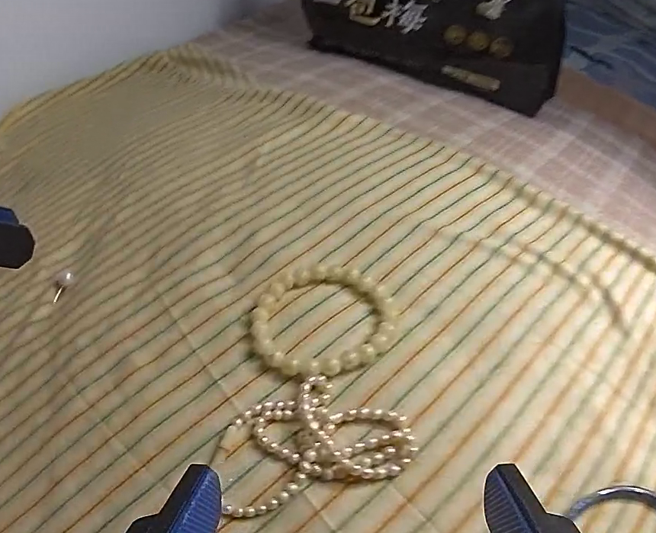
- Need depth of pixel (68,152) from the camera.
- 0.307 metres
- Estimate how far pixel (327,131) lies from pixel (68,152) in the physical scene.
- 0.191 metres
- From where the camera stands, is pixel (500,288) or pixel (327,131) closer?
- Pixel (500,288)
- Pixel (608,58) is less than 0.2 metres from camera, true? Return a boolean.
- False
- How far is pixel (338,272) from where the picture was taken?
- 0.211 metres
